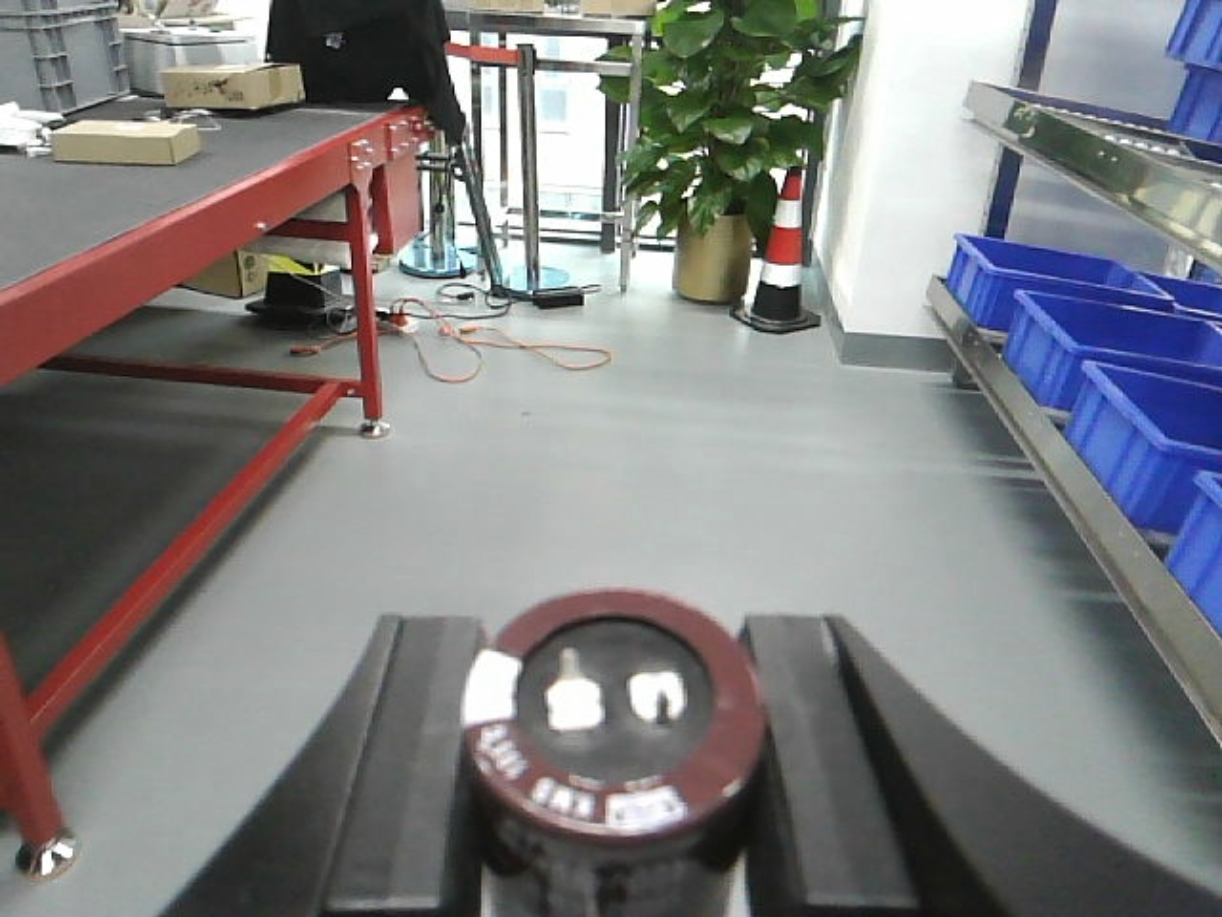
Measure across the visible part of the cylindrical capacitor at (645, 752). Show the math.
Physical span ~ 2.9 cm
Edge pixels: (463, 752), (764, 752)
Apparent span = 764 - 463 = 301 px
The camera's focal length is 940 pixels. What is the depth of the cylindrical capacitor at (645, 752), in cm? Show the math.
Depth = focal length * physical span / apparent span = 940 * 2.9 / 301 = 9.1 cm
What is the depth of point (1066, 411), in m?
1.880
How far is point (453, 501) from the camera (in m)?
2.138
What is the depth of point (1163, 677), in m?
1.724
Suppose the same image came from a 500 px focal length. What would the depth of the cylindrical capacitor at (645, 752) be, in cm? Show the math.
Depth = focal length * physical span / apparent span = 500 * 2.9 / 301 = 4.8 cm
